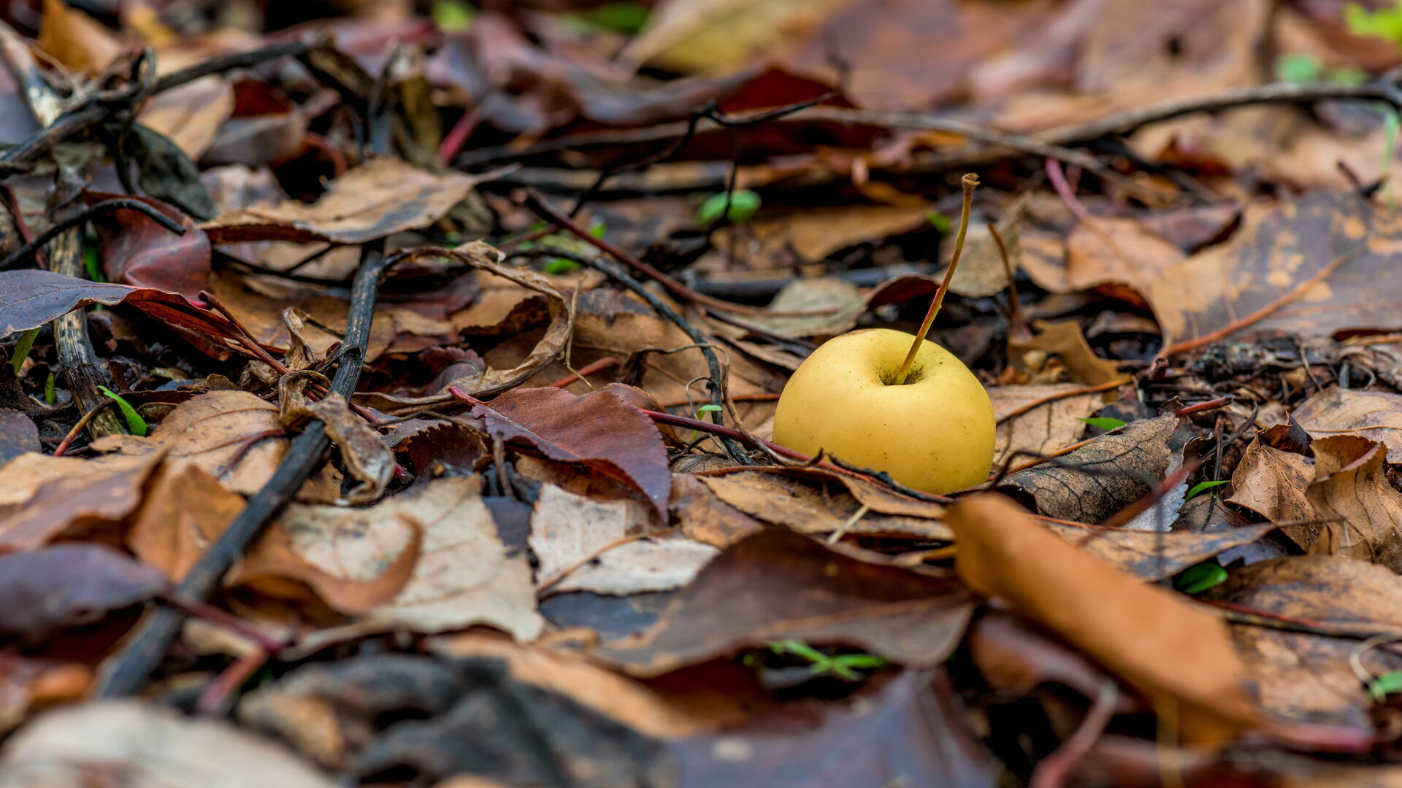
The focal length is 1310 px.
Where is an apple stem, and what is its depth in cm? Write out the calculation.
Pixel: (945, 285)
Edges: (903, 383), (976, 176)
Span in the image = √((976 - 903)² + (383 - 176)²) = 219 px
Real span ≈ 3.0 cm
Distance = focal length · real span / span in the image = 1310 · 3.0 / 219 = 17.9 cm
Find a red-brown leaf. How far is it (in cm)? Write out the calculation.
Pixel: (586, 435)
Edges: (475, 406), (670, 471)
Span in the image = √((670 - 475)² + (471 - 406)²) = 206 px
Real span ≈ 3.0 cm
Distance = focal length · real span / span in the image = 1310 · 3.0 / 206 = 19.1 cm
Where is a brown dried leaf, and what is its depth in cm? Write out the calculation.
Pixel: (798, 608)
Edges: (594, 651), (969, 597)
Span in the image = √((969 - 594)² + (651 - 597)²) = 379 px
Real span ≈ 4.6 cm
Distance = focal length · real span / span in the image = 1310 · 4.6 / 379 = 15.9 cm
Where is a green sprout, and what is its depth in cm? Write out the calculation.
Pixel: (830, 661)
Edges: (770, 648), (883, 666)
Span in the image = √((883 - 770)² + (666 - 648)²) = 114 px
Real span ≈ 1.4 cm
Distance = focal length · real span / span in the image = 1310 · 1.4 / 114 = 16.1 cm
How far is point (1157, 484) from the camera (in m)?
0.20
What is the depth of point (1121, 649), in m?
0.14
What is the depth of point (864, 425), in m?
0.19
